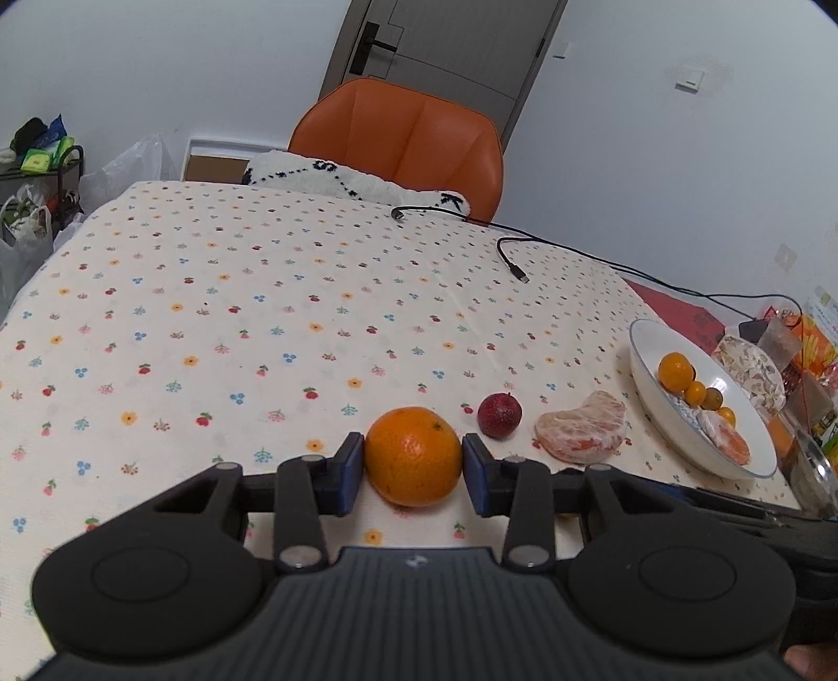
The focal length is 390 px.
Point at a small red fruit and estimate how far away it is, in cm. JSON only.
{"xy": [498, 416], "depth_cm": 20.5}
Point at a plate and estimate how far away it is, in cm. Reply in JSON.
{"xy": [743, 414], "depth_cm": 30.5}
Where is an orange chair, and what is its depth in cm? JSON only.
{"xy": [403, 141], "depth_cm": 81.1}
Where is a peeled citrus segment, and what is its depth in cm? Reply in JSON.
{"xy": [582, 435], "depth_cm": 20.8}
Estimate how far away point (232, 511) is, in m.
0.079
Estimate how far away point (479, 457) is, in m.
0.128
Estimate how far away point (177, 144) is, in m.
1.206
